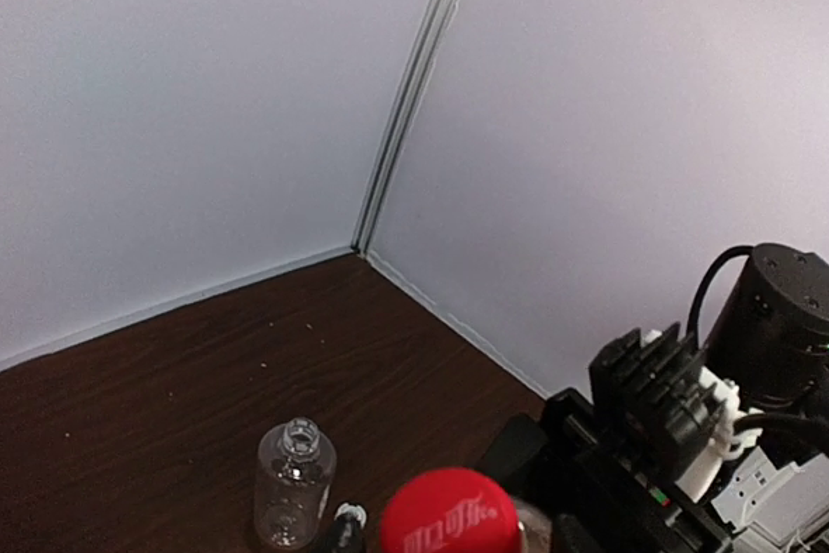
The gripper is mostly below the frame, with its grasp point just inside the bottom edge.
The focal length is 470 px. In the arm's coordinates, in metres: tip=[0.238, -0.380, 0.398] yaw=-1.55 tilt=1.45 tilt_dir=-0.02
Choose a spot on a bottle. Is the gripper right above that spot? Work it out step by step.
Bottle: pixel (295, 465)
Going straight down, the gripper lands at: (458, 537)
Error right in the image ≈ -0.049 m
Error up in the image ≈ 0.171 m
Image right, in the arm's axes = (cos(yaw), sin(yaw)) = (cos(-1.55), sin(-1.55)) = (0.021, -1.000)
Image up, in the arm's axes = (-sin(yaw), cos(yaw)) = (1.000, 0.021)
Move = error right × image right + error up × image up = -0.049 × (0.021, -1.000) + 0.171 × (1.000, 0.021) = (0.170, 0.053) m
Goal = tip + move = (0.238, -0.380) + (0.170, 0.053) = (0.408, -0.327) m
Length of the move = √(0.170² + 0.053²) = 0.178 m
Lined up (within 0.02 m)? 0.178 ≥ 0.02, so no
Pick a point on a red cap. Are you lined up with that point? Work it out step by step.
Red cap: pixel (450, 532)
Going straight down, the gripper lands at: (458, 537)
Error right in the image ≈ -0.004 m
Error up in the image ≈ -0.005 m
Image right, in the arm's axes = (cos(yaw), sin(yaw)) = (cos(-1.55), sin(-1.55)) = (0.021, -1.000)
Image up, in the arm's axes = (-sin(yaw), cos(yaw)) = (1.000, 0.021)
Move = error right × image right + error up × image up = -0.004 × (0.021, -1.000) + (-0.005) × (1.000, 0.021) = (-0.005, 0.004) m
Goal = tip + move = (0.238, -0.380) + (-0.005, 0.004) = (0.233, -0.376) m
Length of the move = √((-0.005)² + 0.004²) = 0.006 m
Lined up (within 0.02 m)? 0.006 < 0.02, so yes
